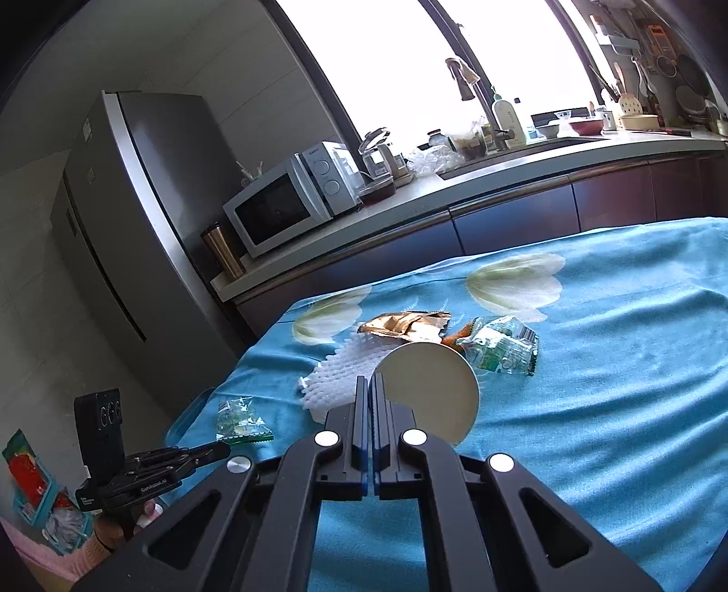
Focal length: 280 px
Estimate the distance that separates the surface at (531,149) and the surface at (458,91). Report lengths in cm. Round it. 38 cm.
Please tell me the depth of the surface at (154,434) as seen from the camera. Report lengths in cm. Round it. 117 cm.
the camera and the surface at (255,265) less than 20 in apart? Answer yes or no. No.
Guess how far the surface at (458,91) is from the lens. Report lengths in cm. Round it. 65 cm.
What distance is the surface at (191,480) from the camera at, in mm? 254 mm.
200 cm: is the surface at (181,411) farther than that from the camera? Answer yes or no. No.
